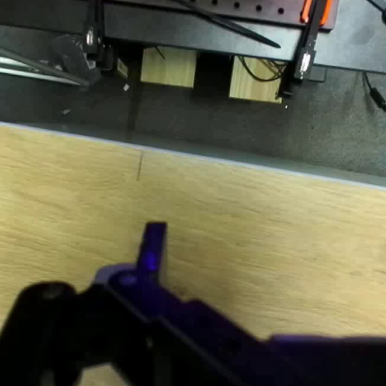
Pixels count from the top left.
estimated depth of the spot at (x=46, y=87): 126.0 cm
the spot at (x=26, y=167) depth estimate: 38.6 cm
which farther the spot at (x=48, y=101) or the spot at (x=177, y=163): The spot at (x=48, y=101)
